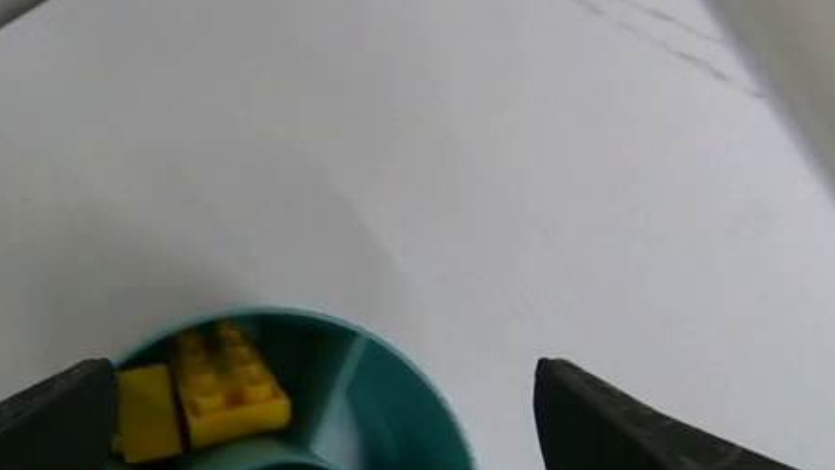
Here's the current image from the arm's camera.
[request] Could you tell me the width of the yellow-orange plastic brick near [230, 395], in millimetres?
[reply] 31 mm, roughly.
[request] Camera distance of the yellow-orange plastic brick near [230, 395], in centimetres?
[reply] About 23.7 cm.
